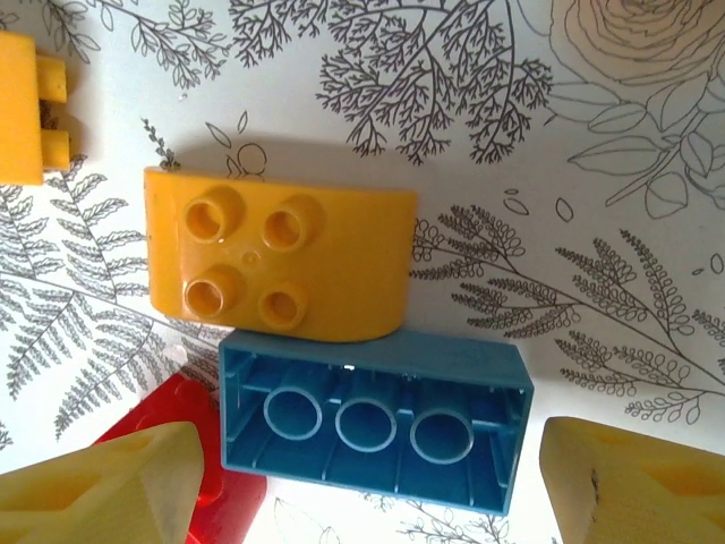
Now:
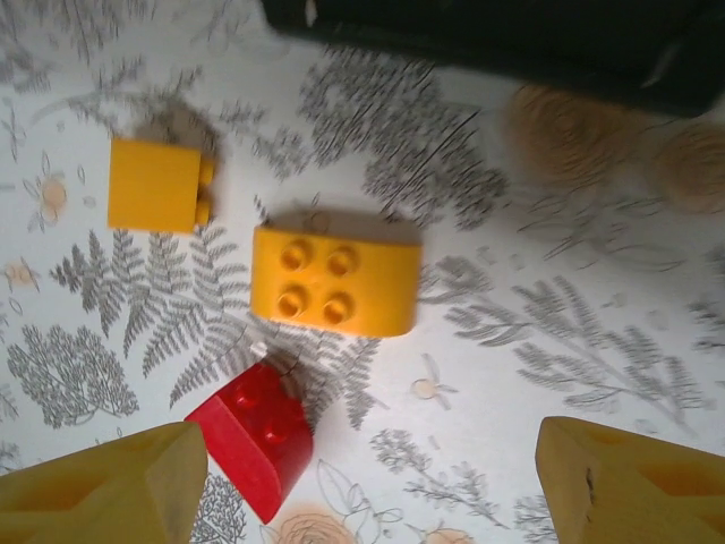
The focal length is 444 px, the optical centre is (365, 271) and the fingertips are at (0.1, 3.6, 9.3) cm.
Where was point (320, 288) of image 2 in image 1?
[257, 267]
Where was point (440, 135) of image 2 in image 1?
[440, 5]
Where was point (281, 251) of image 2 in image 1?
[191, 208]
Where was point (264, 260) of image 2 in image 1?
[165, 224]
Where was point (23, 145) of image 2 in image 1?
out of view
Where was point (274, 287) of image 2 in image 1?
[183, 267]
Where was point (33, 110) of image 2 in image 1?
out of view
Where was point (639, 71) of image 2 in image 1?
out of view
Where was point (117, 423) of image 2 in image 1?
out of view
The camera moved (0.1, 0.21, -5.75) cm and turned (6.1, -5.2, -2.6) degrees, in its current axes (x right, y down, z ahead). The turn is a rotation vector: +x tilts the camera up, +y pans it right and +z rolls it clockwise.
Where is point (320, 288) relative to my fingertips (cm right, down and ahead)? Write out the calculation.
In image 1: (257, 267)
Lens distortion: small
With the camera's turn undone = (257, 267) rotated by (-6.1, 5.2, 2.6) degrees = (298, 310)
Disparity in x = 298 - 320 = -22 px
Pixels from centre = 298 - 365 = -67 px
Depth = (focal length × move right - pixels from centre × move ahead) / disparity = (444 × 0.1 - (-67) × (-5.75)) / (-22) = (44.4 - 385.25) / (-22) = -340.85 / (-22) = 15.5 cm
Right of the camera = (x - centre x) × depth / focal length = (320 - 365) × 15.5 / 444 = -1.6 cm
Down from the camera = (y - centre y) × depth / focal length = (288 - 271) × 15.5 / 444 = 0.6 cm
Offset = (right, down, depth) - fingertips = (-1.6, 0.6, 15.5) - (0.1, 3.6, 9.3) = (-1.7, -3.0, 6.2) cm
Between the fingers? no
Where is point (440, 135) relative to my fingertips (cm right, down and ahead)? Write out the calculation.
In image 1: (440, 5)
Lens distortion: small
With the camera's turn undone = (440, 5) rotated by (-6.1, 5.2, 2.6) degrees = (487, 65)
Disparity in y = 65 - 135 = -70 px
Pixels from centre = 65 - 271 = -206 px
Depth = (focal length × move down - pixels from centre × move ahead) / disparity = (444 × 0.21 - (-206) × (-5.75)) / (-70) = (93.24 - 1184.5) / (-70) = -1091.26 / (-70) = 15.6 cm
Right of the camera = (x - centre x) × depth / focal length = (440 - 365) × 15.6 / 444 = 2.6 cm
Down from the camera = (y - centre y) × depth / focal length = (135 - 271) × 15.6 / 444 = -4.8 cm
Offset = (right, down, depth) - fingertips = (2.6, -4.8, 15.6) - (0.1, 3.6, 9.3) = (2.5, -8.4, 6.3) cm
Between the fingers? no
